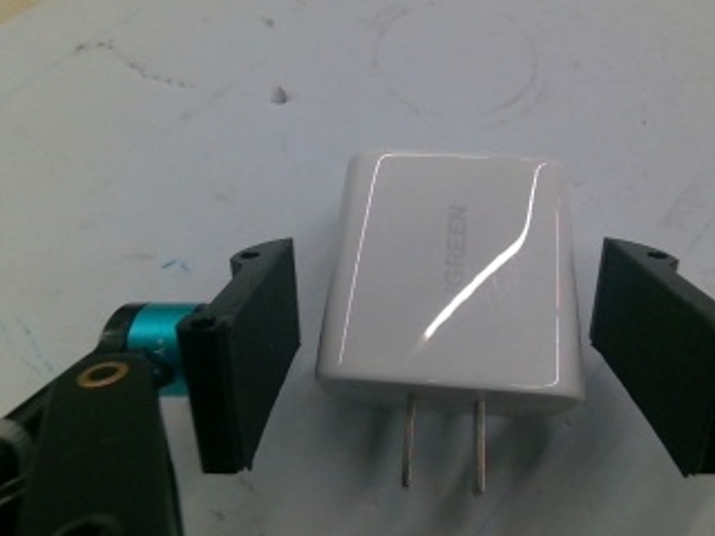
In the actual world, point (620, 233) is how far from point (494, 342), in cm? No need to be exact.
About 6 cm, straight-line.
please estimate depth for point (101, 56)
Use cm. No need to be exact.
Somewhere near 16 cm.
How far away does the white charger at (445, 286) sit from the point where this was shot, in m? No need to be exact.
The camera is 0.09 m from the white charger at (445, 286).
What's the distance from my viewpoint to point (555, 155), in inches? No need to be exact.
5 in, roughly.
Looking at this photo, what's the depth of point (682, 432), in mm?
Maybe 65 mm.
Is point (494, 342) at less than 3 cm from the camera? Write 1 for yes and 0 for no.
0
